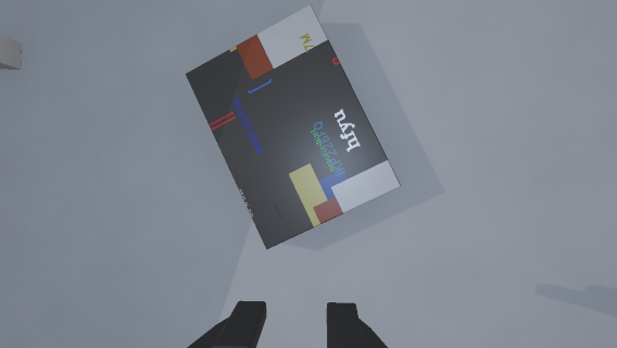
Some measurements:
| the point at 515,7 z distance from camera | 186mm |
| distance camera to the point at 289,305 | 206mm |
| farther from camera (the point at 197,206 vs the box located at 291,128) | the point at 197,206 |
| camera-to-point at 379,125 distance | 199mm |
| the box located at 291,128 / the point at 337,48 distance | 75mm |
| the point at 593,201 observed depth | 177mm |
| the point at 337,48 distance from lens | 204mm |
